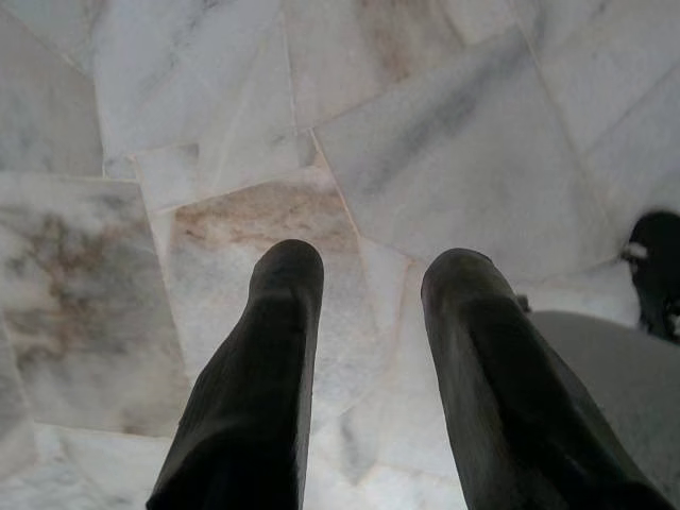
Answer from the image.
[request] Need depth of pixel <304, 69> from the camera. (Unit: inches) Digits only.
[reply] 24.2
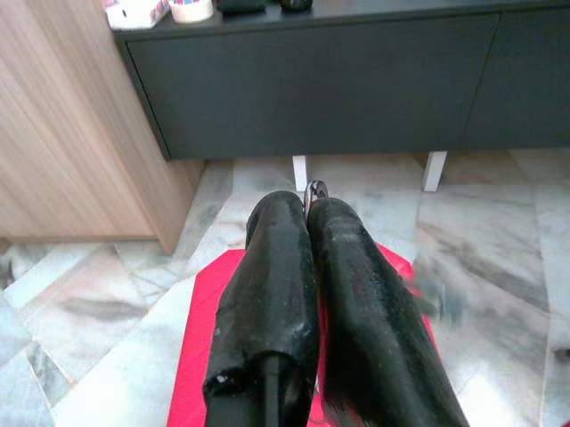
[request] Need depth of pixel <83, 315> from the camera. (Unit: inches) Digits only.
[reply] 36.5
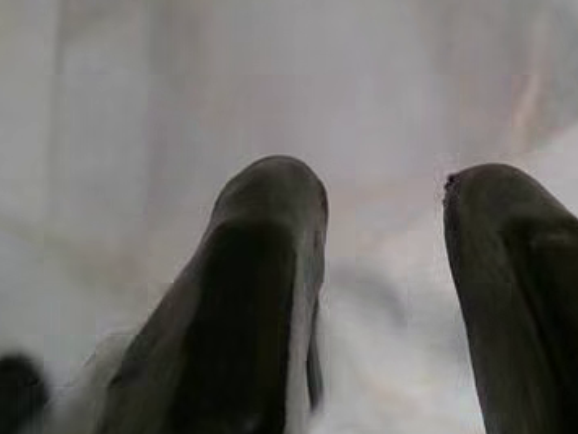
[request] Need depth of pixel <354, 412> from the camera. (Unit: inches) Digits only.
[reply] 25.8
